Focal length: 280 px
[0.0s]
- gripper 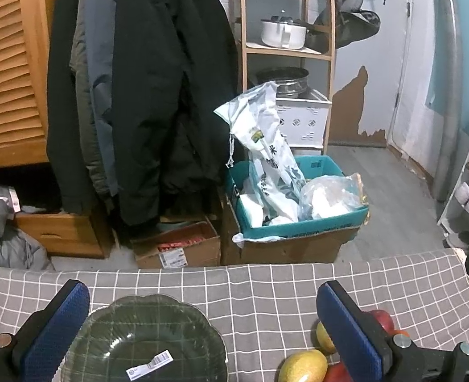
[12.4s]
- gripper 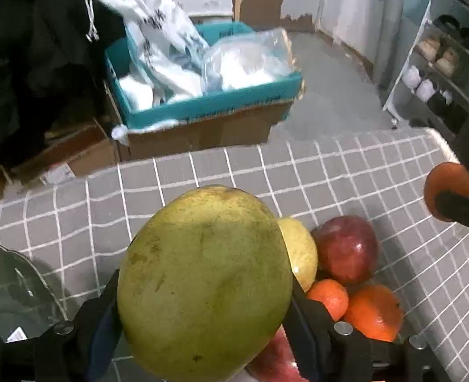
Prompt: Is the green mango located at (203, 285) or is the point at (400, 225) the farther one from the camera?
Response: The point at (400, 225).

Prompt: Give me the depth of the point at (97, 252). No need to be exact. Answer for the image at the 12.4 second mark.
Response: 9 inches.

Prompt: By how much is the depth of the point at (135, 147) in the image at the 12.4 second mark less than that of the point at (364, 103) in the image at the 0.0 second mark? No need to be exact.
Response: 49 inches.

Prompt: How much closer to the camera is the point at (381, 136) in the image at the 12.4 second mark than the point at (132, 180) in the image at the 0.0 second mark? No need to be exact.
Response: 8 inches.

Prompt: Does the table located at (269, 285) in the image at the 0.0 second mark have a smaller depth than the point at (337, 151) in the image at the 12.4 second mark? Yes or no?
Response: No.

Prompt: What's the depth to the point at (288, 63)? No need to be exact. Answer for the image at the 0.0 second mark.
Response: 40 inches.

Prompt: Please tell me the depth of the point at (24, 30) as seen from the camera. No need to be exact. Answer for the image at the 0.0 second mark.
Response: 17 inches.

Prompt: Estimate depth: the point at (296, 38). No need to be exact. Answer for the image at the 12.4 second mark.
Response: 60 inches.

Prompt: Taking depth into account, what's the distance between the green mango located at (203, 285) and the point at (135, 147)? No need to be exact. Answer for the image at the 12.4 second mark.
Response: 16 inches.

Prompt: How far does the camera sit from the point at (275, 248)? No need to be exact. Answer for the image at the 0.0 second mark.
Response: 26 inches.

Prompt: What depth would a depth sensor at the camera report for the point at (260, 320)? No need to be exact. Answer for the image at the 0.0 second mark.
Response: 16 inches.

